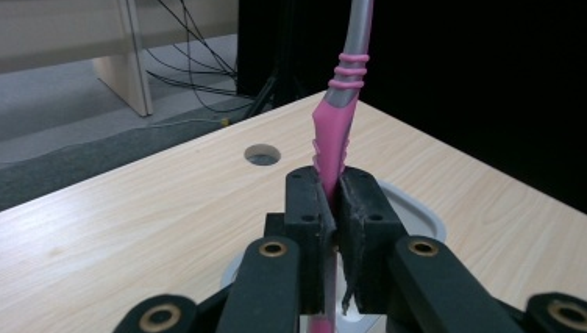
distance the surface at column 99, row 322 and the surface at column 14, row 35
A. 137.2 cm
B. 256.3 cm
A
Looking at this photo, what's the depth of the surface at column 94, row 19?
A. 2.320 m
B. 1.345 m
B
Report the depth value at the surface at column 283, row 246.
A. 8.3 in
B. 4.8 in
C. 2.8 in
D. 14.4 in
C
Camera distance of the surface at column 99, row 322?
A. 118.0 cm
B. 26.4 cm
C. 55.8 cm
B
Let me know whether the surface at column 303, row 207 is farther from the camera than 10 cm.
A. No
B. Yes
A
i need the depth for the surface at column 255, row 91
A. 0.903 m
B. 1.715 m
B
